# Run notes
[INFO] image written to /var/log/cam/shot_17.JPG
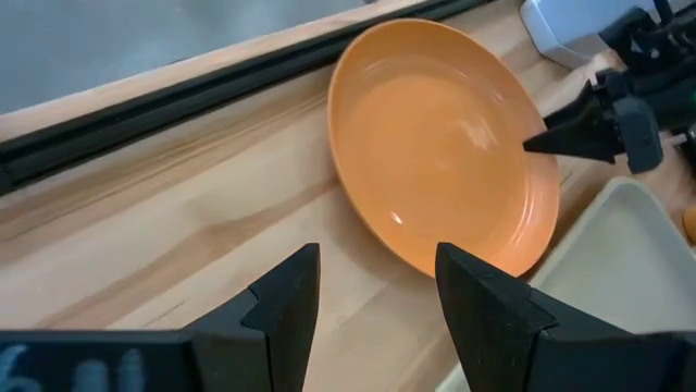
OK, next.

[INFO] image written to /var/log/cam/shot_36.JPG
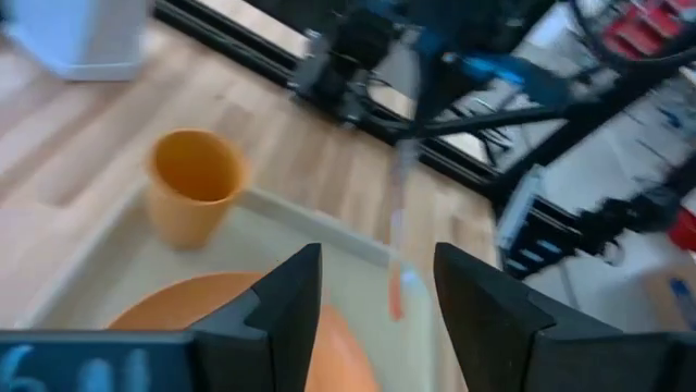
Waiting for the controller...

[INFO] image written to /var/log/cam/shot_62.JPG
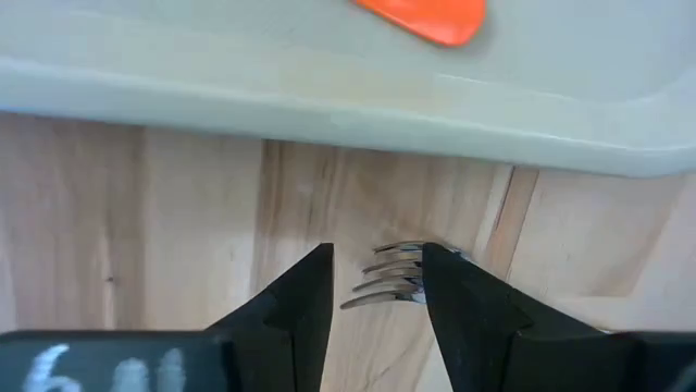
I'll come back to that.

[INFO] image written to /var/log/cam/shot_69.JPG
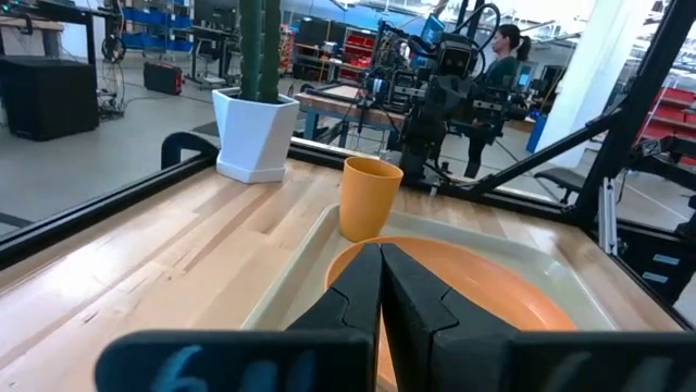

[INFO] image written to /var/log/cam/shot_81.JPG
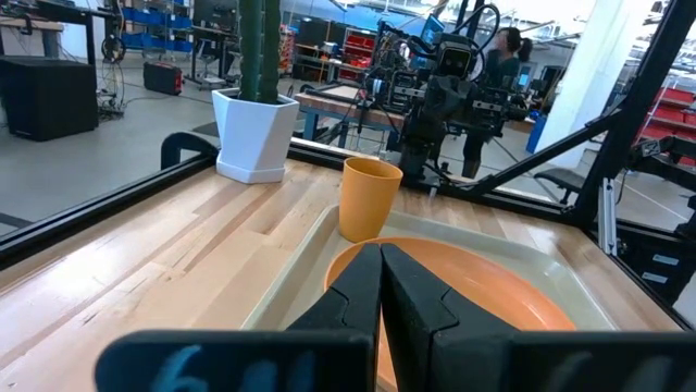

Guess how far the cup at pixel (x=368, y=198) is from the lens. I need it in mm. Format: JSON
{"estimate_mm": 426}
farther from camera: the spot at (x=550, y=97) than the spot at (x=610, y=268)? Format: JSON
{"estimate": true}
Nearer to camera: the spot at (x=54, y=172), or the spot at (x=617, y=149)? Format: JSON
{"estimate": "spot at (x=617, y=149)"}
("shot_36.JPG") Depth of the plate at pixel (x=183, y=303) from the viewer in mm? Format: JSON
{"estimate_mm": 301}
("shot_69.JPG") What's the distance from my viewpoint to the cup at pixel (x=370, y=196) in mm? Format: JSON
{"estimate_mm": 426}
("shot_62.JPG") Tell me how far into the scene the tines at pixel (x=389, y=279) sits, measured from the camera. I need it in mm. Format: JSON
{"estimate_mm": 132}
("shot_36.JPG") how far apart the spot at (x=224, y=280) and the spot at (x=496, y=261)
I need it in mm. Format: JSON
{"estimate_mm": 438}
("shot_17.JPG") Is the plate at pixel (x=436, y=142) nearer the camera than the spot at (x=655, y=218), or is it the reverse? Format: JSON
{"estimate": "plate at pixel (x=436, y=142)"}
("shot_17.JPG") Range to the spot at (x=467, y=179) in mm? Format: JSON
{"estimate_mm": 347}
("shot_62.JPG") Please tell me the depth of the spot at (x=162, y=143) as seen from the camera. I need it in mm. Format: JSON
{"estimate_mm": 98}
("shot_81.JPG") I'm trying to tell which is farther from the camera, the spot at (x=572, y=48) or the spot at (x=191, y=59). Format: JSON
{"estimate": "spot at (x=191, y=59)"}
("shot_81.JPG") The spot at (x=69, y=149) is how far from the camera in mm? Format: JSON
{"estimate_mm": 2756}
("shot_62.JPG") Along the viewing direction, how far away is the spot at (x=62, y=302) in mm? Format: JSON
{"estimate_mm": 107}
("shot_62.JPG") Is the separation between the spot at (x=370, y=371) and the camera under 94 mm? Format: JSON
{"estimate": false}
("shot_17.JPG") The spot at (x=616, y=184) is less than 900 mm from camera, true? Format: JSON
{"estimate": true}
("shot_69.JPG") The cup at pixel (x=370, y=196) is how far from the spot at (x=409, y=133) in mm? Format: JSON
{"estimate_mm": 329}
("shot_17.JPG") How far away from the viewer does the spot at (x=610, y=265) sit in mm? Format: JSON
{"estimate_mm": 396}
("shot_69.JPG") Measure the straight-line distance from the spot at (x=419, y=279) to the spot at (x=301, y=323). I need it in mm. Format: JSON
{"estimate_mm": 30}
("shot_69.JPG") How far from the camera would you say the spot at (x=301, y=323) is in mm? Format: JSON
{"estimate_mm": 61}
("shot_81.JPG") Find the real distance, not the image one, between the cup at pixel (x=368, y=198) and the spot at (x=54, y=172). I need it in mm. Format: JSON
{"estimate_mm": 2834}
